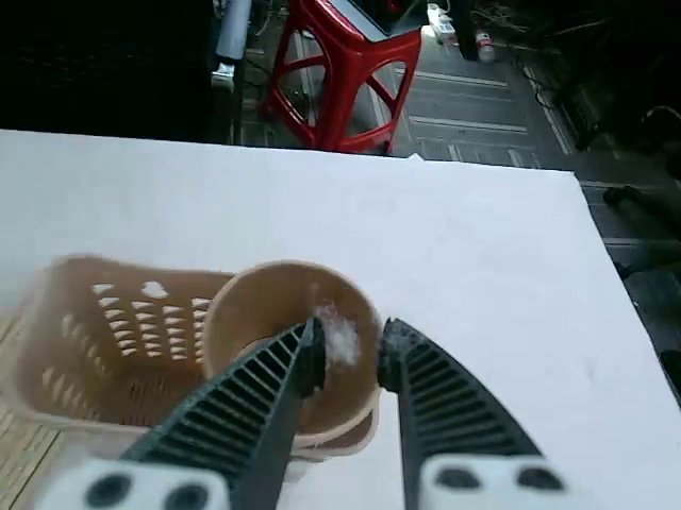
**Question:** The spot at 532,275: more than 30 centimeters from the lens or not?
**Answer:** Yes

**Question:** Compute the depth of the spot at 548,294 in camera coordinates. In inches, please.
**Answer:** 18.4

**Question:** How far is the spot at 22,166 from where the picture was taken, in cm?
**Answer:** 39.6

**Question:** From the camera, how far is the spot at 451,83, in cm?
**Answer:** 173.9

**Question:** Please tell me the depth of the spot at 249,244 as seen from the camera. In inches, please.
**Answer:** 16.3

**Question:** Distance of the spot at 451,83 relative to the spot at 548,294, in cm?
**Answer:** 144.3

